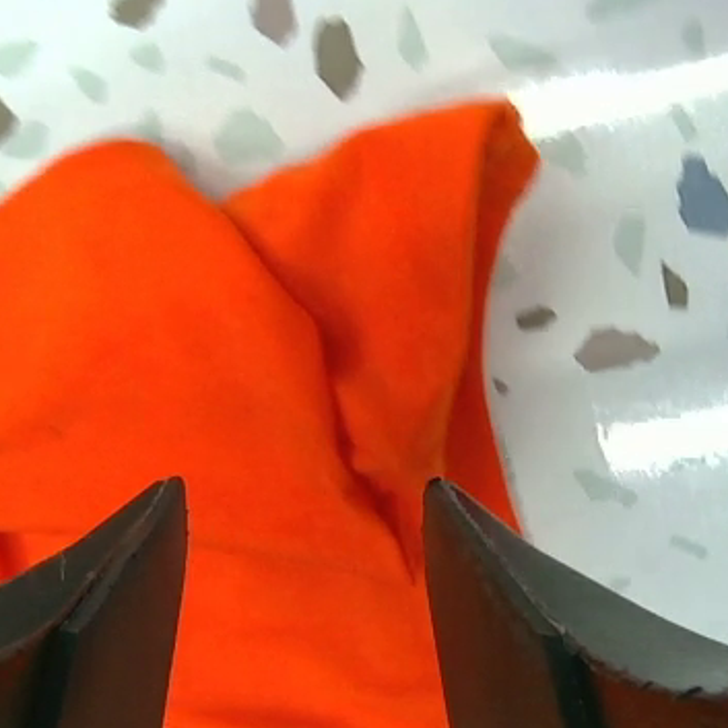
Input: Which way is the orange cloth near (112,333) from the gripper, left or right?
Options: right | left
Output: left
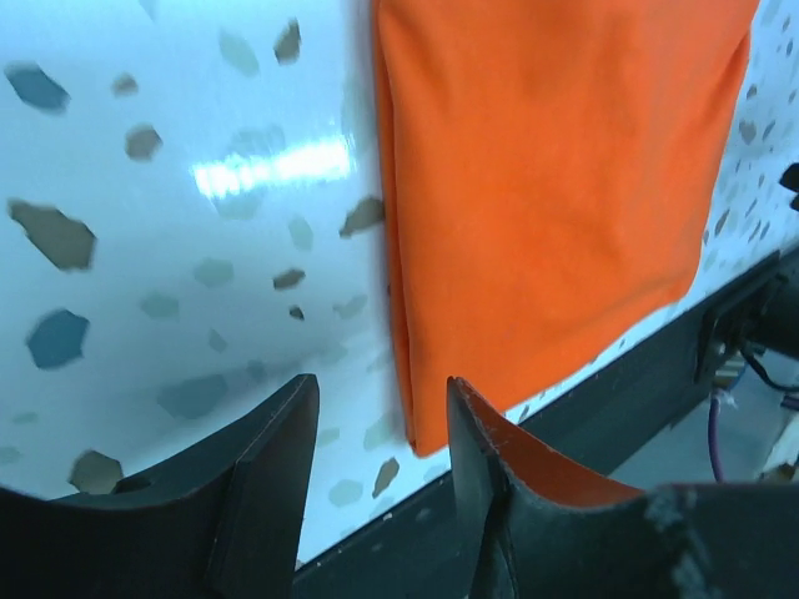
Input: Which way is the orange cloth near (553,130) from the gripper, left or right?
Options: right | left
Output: right
